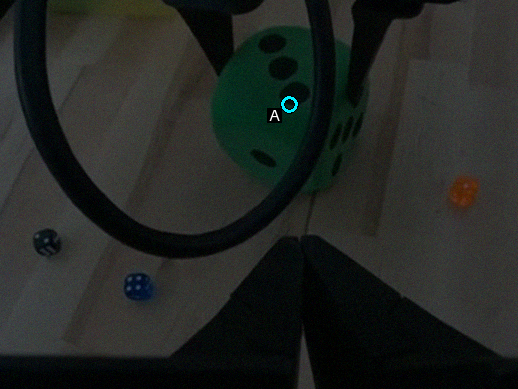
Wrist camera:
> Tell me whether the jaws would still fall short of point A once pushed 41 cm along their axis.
no
